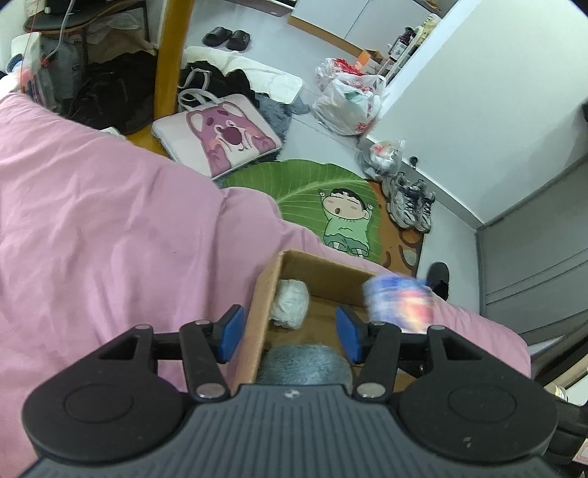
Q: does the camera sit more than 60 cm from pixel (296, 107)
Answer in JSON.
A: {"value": true}
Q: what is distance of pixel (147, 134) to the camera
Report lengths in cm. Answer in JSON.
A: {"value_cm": 76.5}
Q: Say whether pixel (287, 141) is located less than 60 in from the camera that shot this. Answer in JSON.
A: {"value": true}
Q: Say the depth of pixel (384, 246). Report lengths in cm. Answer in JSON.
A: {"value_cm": 102.5}
